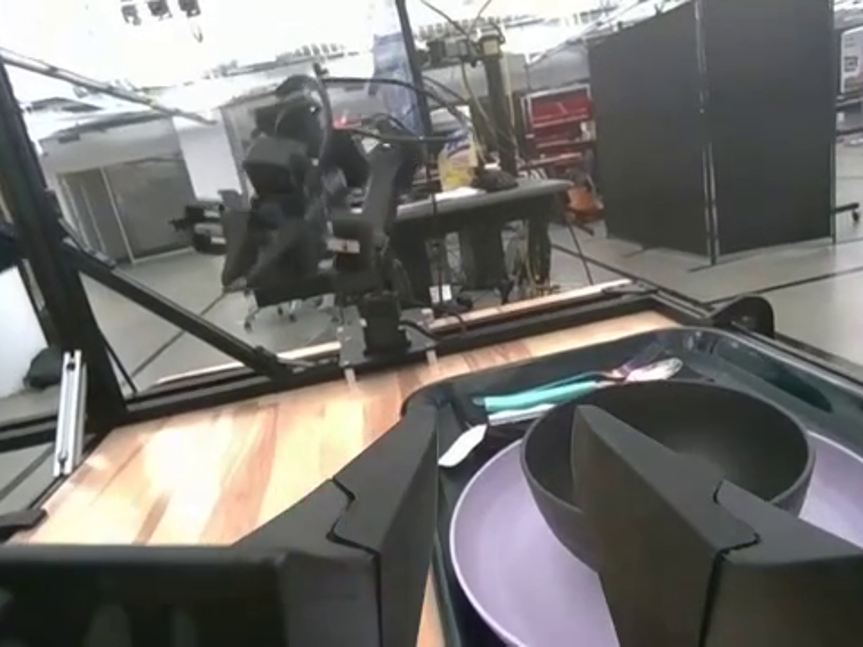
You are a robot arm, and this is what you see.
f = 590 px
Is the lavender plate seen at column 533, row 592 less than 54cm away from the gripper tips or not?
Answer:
Yes
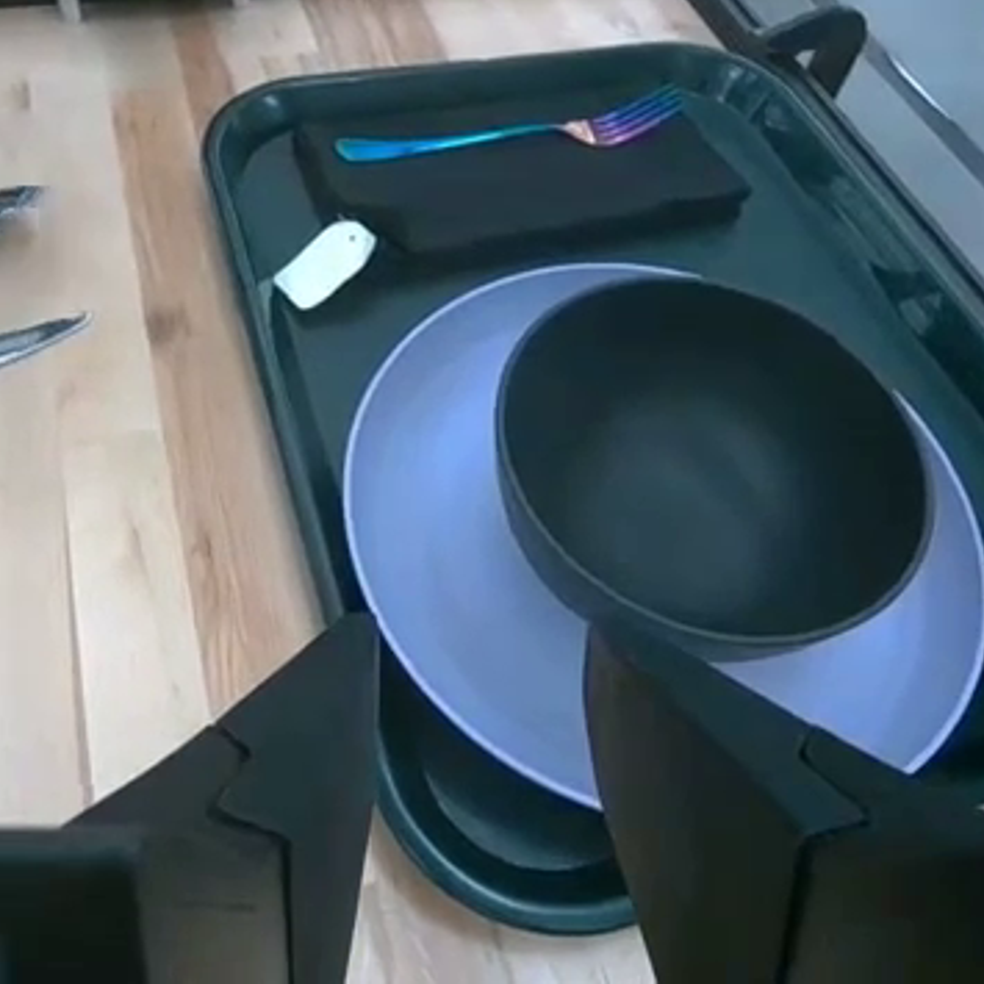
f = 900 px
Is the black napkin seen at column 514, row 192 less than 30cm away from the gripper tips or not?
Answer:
No
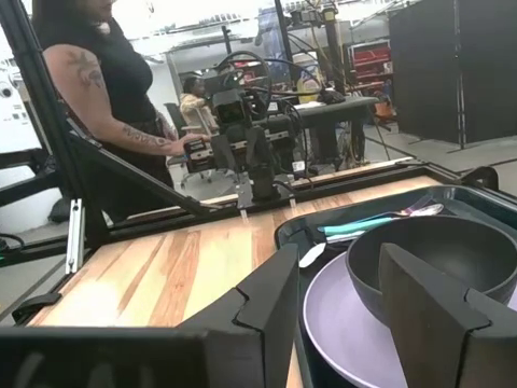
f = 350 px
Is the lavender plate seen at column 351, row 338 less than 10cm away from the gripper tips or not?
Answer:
No
